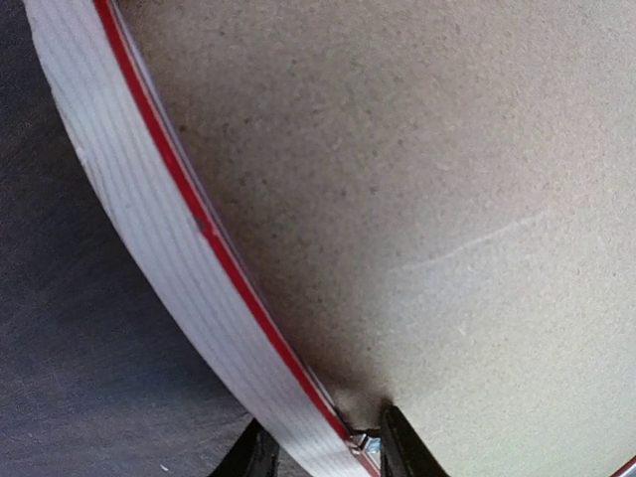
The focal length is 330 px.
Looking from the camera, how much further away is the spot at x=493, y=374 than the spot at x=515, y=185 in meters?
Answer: 0.023 meters
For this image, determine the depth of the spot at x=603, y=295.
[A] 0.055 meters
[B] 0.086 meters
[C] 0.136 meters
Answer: [B] 0.086 meters
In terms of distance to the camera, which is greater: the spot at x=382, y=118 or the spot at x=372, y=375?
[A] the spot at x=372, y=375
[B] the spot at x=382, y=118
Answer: [A] the spot at x=372, y=375
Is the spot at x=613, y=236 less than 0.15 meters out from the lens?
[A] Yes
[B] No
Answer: [A] Yes
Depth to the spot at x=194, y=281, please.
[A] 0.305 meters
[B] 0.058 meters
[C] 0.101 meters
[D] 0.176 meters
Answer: [B] 0.058 meters
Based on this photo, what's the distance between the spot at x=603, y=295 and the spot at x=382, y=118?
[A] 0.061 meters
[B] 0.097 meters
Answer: [B] 0.097 meters
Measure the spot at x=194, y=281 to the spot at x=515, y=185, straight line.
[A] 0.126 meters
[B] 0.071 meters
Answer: [B] 0.071 meters
